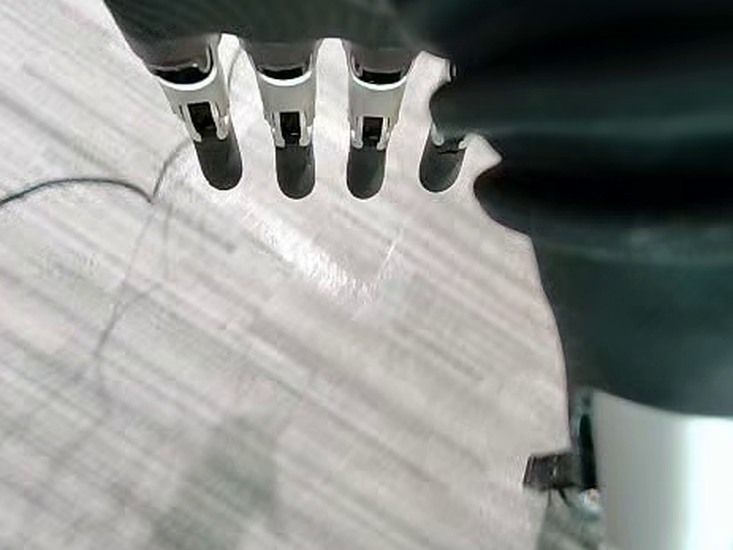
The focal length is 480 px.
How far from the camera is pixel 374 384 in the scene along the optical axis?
0.667 m

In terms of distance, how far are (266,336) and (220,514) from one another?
213mm

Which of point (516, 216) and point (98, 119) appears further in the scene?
point (98, 119)

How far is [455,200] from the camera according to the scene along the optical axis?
2.968 ft

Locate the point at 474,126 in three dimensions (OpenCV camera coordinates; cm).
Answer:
(1.4, -2.0, 6.5)

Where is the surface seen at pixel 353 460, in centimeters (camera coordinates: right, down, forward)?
(-1.6, 23.3, 60.9)

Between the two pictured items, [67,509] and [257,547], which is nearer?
[67,509]

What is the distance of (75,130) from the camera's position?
657 millimetres

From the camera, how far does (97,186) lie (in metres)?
0.634

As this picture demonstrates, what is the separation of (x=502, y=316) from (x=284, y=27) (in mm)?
783

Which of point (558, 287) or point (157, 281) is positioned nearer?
point (558, 287)

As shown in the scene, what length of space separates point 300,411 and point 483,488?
0.272 meters

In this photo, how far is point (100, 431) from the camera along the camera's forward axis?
0.517 metres

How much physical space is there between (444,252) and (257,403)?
40.9 centimetres

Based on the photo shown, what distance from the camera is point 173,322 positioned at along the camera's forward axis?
59.7cm

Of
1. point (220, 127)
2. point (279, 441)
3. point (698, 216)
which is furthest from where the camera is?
point (279, 441)

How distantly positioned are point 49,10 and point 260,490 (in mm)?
787

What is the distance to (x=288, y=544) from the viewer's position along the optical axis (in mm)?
540

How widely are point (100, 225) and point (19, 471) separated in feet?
0.979

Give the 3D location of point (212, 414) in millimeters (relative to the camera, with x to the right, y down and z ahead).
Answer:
(-184, 167, 569)

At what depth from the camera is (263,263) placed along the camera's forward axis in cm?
68.2

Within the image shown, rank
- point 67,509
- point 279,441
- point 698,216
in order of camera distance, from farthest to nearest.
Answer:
point 279,441 > point 67,509 > point 698,216

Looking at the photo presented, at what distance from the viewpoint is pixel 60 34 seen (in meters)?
0.719
